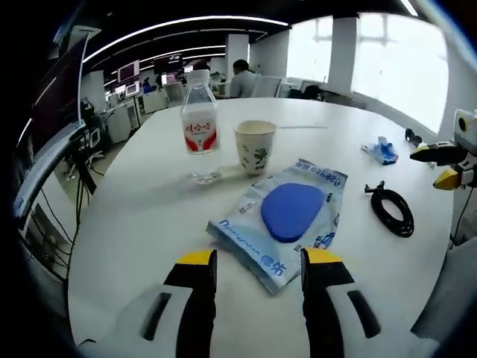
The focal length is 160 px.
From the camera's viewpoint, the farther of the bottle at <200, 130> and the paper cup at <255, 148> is the paper cup.
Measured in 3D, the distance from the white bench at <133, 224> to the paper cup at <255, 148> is 8.8 in.
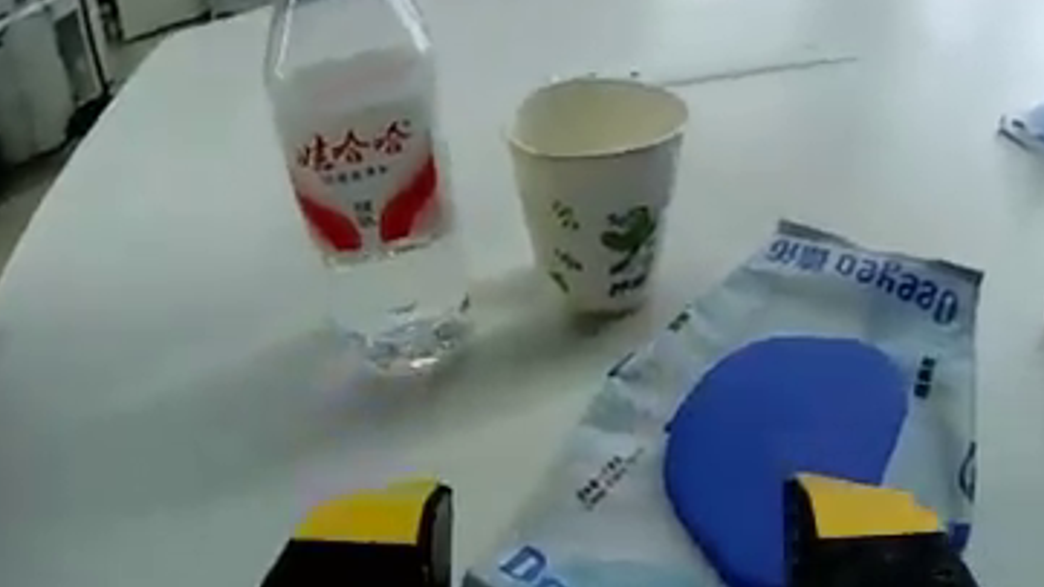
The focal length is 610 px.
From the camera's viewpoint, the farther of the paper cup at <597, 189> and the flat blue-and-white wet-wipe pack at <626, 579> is the paper cup.
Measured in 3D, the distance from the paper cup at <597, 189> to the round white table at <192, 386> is 7.6 in.
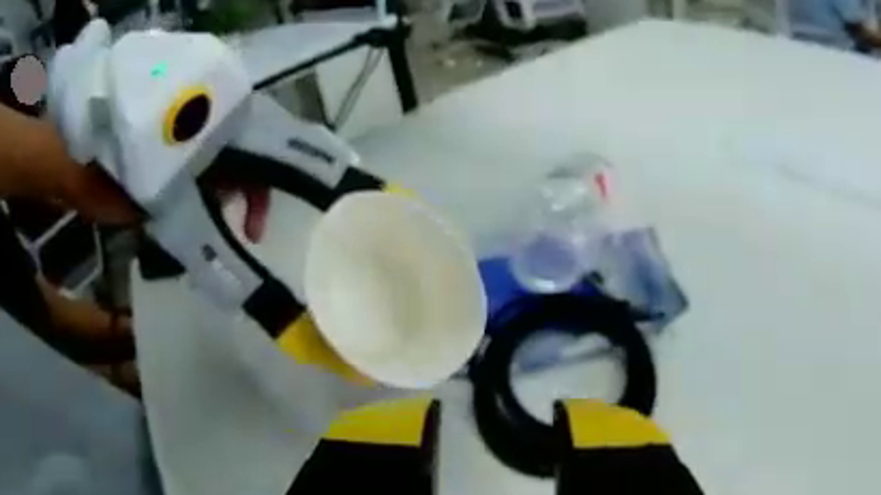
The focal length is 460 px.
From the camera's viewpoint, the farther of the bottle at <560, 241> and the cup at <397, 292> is the bottle.
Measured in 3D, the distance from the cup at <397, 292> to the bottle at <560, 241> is 5.3 in.
